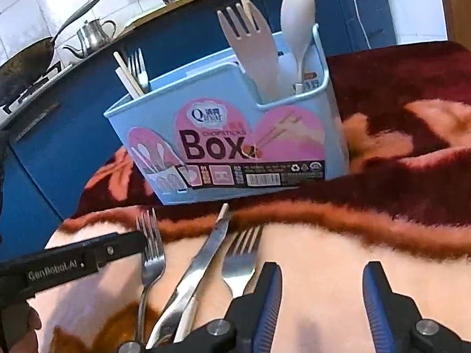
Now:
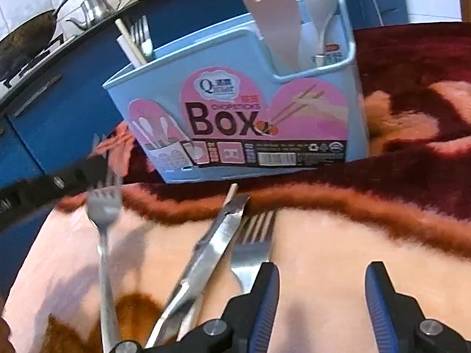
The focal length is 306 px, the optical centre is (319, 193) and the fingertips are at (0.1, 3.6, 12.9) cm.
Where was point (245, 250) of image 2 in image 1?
[235, 261]
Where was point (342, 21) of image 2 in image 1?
[317, 51]
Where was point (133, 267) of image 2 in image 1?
[134, 279]
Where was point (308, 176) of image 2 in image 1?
[291, 194]
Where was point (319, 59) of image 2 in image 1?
[298, 87]
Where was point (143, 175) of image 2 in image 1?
[142, 198]
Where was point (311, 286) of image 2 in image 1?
[297, 291]
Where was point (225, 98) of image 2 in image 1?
[214, 125]
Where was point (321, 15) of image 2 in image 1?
[299, 46]
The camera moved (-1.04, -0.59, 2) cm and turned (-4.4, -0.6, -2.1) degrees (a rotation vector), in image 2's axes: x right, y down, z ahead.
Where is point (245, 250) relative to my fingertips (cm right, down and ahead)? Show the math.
Same point in image 1: (235, 261)
Lens distortion: small
With the camera's turn undone = (235, 261) rotated by (4.4, 0.6, 2.1) degrees = (238, 234)
Disparity in y = 234 - 250 = -16 px
Pixels from centre = 234 - 193 = 41 px
Depth = (focal length * move down - pixels from centre * move ahead) / disparity = (306 * (-0.59) - 41 * 2) / (-16) = (-180.54 - 82) / (-16) = -262.54 / (-16) = 16.4 cm
Right of the camera: about -4.1 cm
Down from the camera: about 3.2 cm
From the fingertips = (right, down, depth) - fingertips = (-4.1, 3.2, 16.4) - (0.1, 3.6, 12.9) = (-4.2, -0.4, 3.5) cm
Between the fingers? no
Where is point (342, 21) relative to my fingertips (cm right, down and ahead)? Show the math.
Same point in image 1: (317, 51)
Lens distortion: too large to triangulate
Estimated depth: about 18.4 cm
Right of the camera: about 1.5 cm
Down from the camera: about -11.7 cm
From the fingertips = (right, down, depth) - fingertips = (1.5, -11.7, 18.4) - (0.1, 3.6, 12.9) = (1.4, -15.3, 5.5) cm
Between the fingers? no
